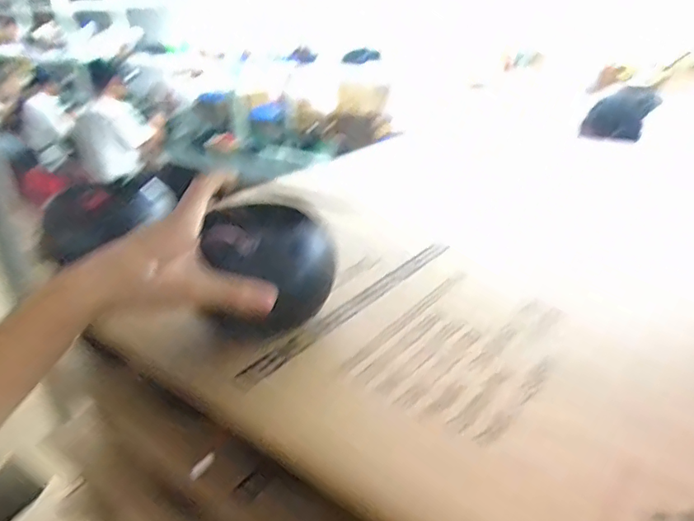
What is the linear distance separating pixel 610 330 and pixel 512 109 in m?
1.93

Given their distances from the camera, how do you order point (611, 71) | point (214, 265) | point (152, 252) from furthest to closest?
point (611, 71)
point (214, 265)
point (152, 252)

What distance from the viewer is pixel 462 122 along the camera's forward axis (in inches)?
90.00

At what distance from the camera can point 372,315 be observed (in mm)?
449

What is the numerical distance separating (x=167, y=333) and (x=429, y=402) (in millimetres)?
200

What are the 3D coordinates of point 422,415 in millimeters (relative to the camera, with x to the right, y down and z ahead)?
(50, 103, 341)

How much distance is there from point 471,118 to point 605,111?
795 millimetres

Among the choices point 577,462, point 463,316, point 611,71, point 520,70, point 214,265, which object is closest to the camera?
point 577,462

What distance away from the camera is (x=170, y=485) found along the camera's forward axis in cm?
53.0

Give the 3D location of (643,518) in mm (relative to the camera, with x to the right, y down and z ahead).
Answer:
(150, 130, 261)

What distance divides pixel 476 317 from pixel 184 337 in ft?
0.78

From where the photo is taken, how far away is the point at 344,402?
357mm

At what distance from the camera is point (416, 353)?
1.311 feet

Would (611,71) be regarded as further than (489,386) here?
Yes

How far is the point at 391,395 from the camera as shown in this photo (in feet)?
1.19

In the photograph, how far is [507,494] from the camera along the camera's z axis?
0.28 m

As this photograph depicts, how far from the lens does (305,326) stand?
0.44 metres

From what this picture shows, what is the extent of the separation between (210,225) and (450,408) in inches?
8.64

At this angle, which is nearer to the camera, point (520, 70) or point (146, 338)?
point (146, 338)

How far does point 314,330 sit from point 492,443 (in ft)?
0.58

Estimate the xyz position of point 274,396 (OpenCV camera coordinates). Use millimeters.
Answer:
(-51, 97, 365)

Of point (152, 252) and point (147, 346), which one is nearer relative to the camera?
point (152, 252)

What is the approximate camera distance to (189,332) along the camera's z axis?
0.40m
